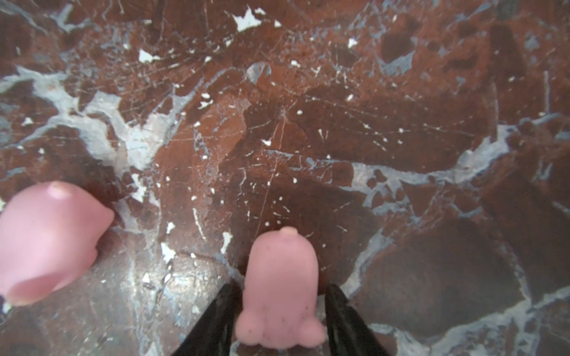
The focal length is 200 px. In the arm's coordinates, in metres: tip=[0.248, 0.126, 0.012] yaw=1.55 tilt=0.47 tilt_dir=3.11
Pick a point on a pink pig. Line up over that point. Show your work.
Pink pig: at (282, 277)
Going straight down, the gripper lands at: (275, 294)
Offset right in the image ≈ 0.003 m
Offset up in the image ≈ 0.011 m
Image right, in the arm's axes = (cos(yaw), sin(yaw)) = (cos(1.55), sin(1.55)) = (0.021, 1.000)
Image up, in the arm's axes = (-sin(yaw), cos(yaw)) = (-1.000, 0.021)
Move = offset right · image right + offset up · image up = 0.003 · (0.021, 1.000) + 0.011 · (-1.000, 0.021) = (-0.011, 0.003) m
New position = tip + move = (0.248, 0.126) + (-0.011, 0.003) = (0.237, 0.129) m
Length of the move = √((-0.011)² + 0.003²) = 0.011 m
Already lined up (within 0.02 m)? 0.011 < 0.02, so yes
